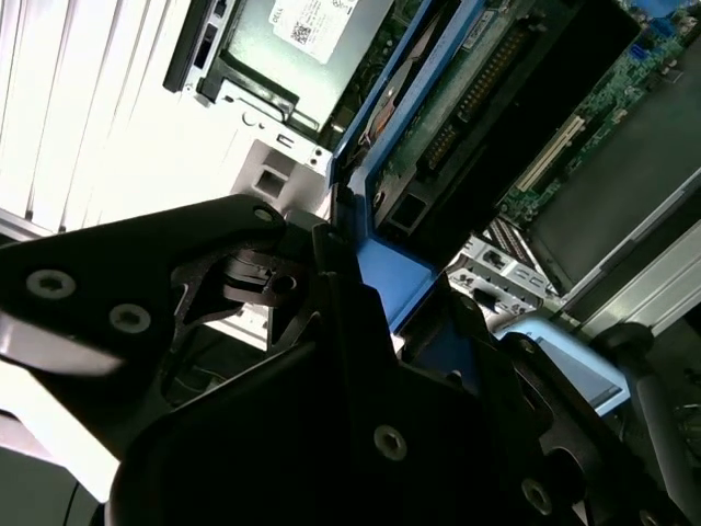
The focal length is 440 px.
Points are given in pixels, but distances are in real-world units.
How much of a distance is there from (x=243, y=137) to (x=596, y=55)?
1.315 ft

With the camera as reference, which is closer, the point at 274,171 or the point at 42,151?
the point at 274,171

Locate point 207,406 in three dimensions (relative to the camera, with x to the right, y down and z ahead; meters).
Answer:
(-0.021, 0.022, 0.065)

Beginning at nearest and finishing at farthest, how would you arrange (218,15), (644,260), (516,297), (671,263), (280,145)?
(218,15) → (280,145) → (644,260) → (516,297) → (671,263)

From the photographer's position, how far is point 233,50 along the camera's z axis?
0.887ft

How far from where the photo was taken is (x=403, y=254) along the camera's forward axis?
5.06 inches

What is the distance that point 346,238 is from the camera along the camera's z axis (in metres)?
0.12

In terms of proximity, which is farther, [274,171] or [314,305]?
[274,171]

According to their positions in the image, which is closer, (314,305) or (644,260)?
(314,305)

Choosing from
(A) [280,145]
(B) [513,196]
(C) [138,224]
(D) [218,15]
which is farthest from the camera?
(B) [513,196]

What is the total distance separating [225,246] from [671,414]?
613mm

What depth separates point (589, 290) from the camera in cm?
34.0

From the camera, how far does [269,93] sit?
0.28 metres

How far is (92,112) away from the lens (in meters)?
0.45

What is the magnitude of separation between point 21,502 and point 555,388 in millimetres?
1263

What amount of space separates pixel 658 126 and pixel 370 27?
270 millimetres

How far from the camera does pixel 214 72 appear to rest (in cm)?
26.9

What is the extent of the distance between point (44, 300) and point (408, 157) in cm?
10.8

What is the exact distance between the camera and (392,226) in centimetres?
13.2

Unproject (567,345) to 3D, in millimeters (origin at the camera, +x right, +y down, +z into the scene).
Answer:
(278, 106, 545)

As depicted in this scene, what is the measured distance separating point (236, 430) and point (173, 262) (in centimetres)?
3.5

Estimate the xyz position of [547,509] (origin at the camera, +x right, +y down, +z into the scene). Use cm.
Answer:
(3.2, 4.0, 7.0)

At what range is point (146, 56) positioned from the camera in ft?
1.38
